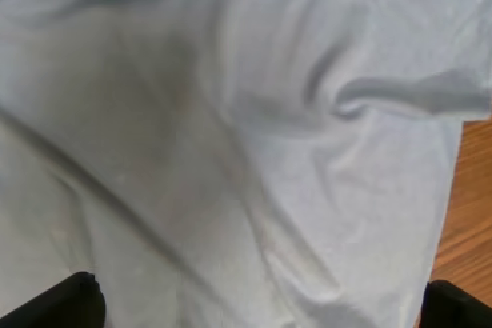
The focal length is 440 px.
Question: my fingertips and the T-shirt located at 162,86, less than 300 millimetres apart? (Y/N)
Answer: Y.

